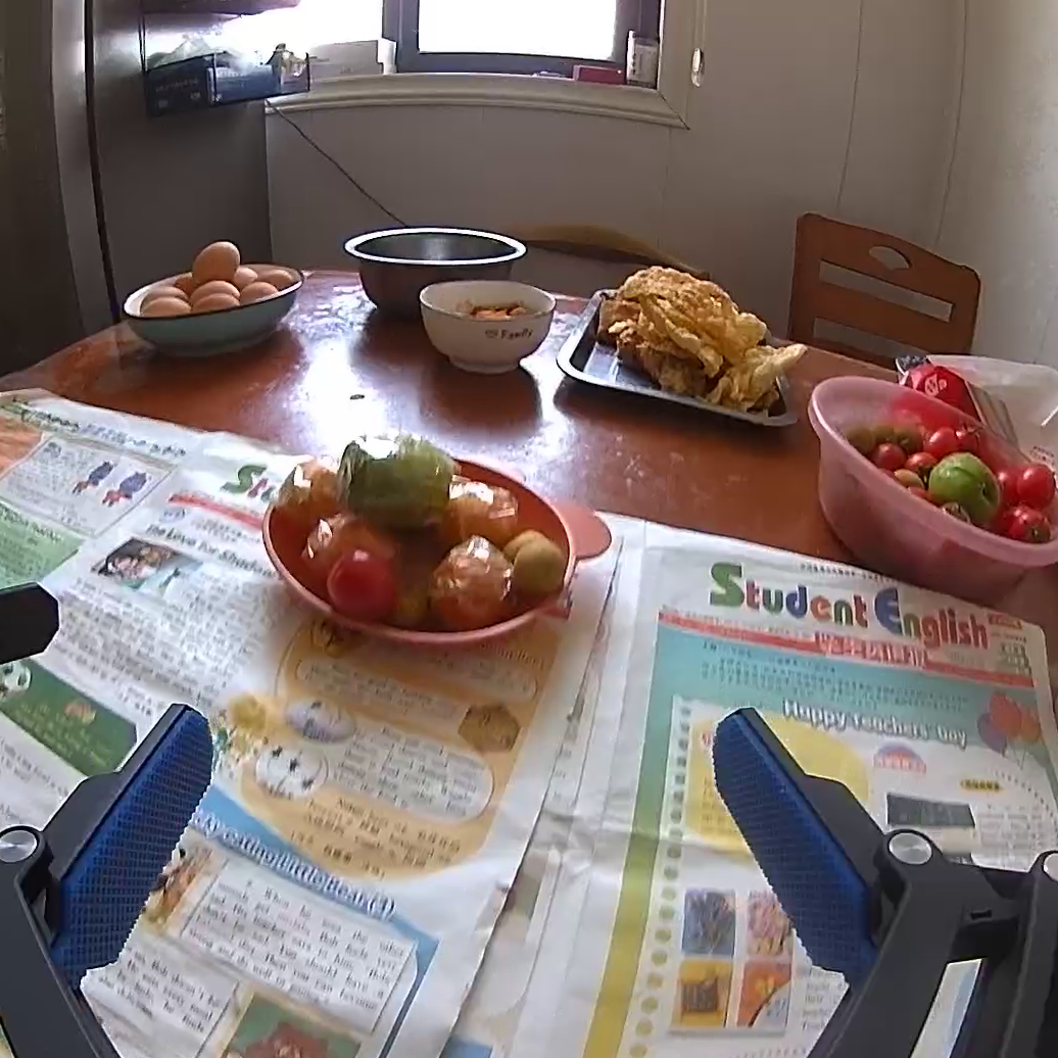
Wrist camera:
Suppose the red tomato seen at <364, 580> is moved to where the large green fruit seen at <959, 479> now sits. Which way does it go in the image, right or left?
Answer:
right
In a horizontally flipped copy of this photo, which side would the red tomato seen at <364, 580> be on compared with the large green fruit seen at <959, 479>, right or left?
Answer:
right
